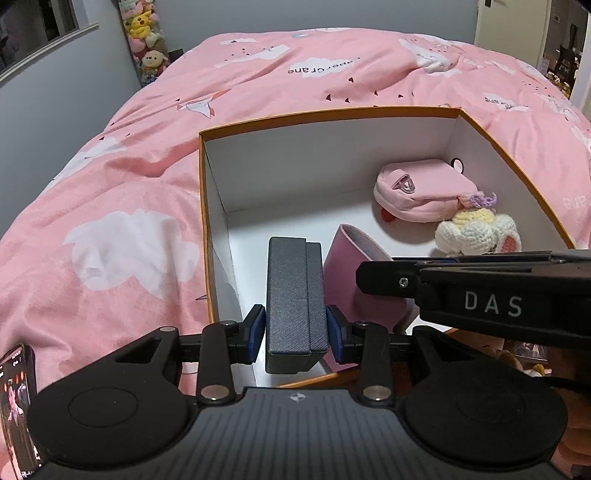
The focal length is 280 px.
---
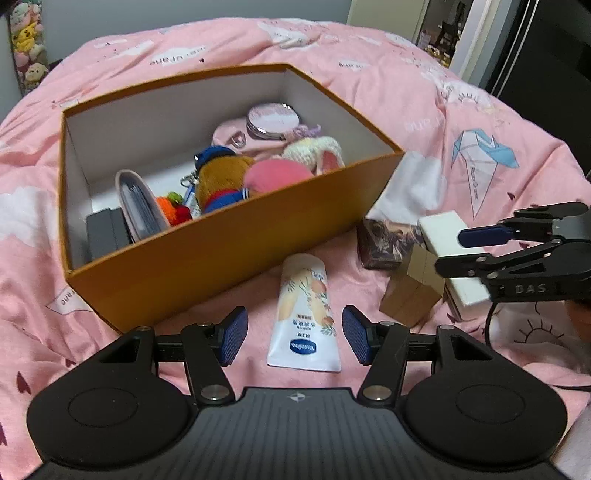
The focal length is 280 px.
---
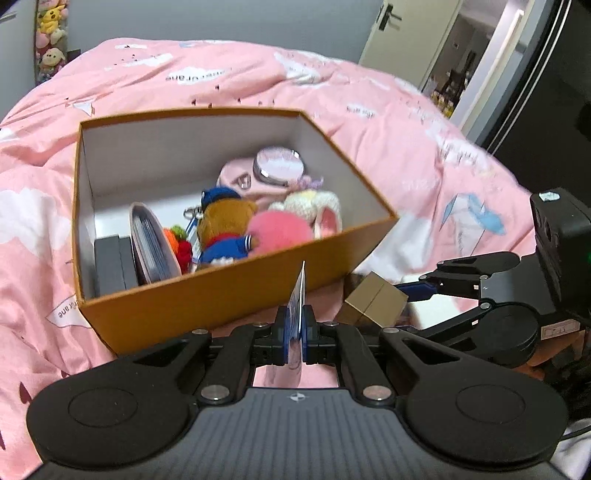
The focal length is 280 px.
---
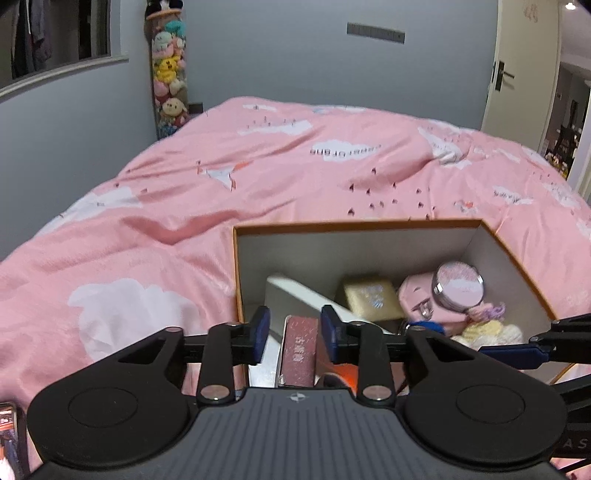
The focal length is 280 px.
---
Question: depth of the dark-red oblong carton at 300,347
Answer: Around 18.6 cm.

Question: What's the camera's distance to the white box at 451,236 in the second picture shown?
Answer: Around 30.9 cm.

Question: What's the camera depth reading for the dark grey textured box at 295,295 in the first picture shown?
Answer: Around 14.3 cm.

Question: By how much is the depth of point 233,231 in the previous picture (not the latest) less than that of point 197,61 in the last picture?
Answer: 137.3 cm.

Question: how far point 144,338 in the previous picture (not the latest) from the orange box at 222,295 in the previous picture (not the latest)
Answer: Around 8.0 cm.

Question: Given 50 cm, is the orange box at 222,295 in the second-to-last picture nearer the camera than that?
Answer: Yes.

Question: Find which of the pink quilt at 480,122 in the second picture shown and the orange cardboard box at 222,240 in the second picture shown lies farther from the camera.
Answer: The pink quilt.

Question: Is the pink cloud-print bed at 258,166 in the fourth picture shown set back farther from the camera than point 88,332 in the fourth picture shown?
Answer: Yes.

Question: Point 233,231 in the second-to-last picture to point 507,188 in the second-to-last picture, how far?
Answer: Around 44.9 cm.

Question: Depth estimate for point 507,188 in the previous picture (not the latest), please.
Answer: Around 37.1 cm.

